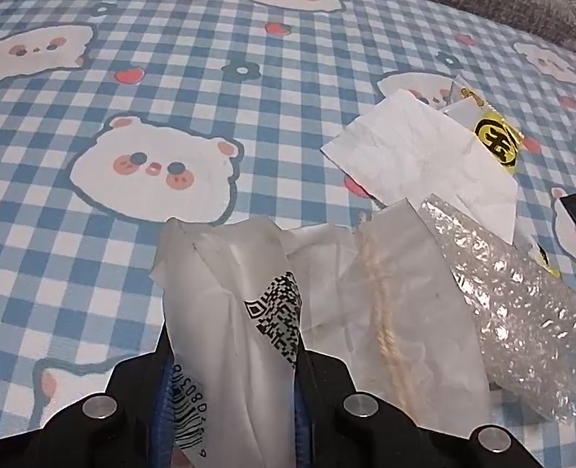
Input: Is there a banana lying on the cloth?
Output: No, there is no banana in view.
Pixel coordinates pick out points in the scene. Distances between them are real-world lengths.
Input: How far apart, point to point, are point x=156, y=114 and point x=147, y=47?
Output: 3.4 inches
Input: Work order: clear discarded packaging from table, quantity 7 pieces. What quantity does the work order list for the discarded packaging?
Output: 7 pieces
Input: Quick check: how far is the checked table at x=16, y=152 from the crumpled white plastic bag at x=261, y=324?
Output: 9.1 inches
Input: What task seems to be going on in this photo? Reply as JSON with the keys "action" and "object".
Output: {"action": "picking up", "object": "white plastic packaging"}
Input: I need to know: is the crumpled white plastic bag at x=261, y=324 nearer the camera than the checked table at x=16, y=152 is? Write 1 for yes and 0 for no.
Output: 1
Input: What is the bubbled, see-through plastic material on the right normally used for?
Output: Cushioning items during shipping
